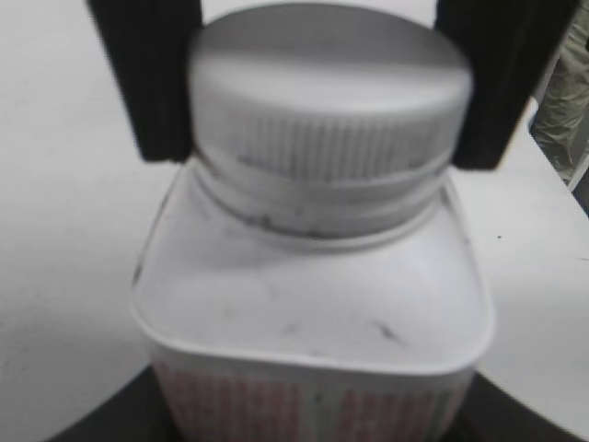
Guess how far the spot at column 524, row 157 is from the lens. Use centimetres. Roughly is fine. 29 centimetres
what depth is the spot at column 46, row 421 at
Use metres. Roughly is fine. 0.12 metres
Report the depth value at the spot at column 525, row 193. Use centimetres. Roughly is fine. 25 centimetres
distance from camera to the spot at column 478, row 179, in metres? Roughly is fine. 0.25 metres
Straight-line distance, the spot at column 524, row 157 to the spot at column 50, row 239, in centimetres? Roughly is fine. 27 centimetres
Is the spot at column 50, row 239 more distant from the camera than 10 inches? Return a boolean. false
